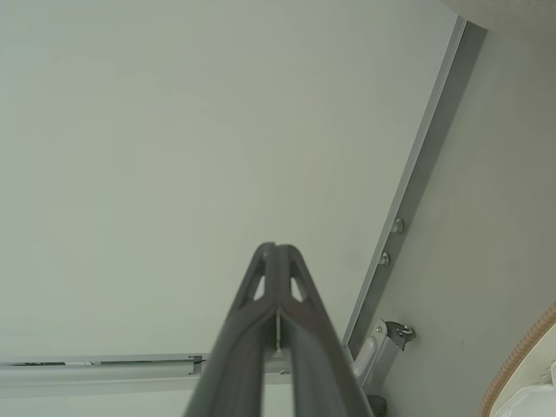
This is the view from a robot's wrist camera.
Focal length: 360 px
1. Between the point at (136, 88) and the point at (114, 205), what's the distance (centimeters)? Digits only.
21.4
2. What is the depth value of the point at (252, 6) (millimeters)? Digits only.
584
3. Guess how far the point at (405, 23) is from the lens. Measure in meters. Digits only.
0.621
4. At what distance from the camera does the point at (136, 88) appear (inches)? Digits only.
23.7
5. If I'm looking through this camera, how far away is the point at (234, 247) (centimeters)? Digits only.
75.9
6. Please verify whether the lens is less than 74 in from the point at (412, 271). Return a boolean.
True
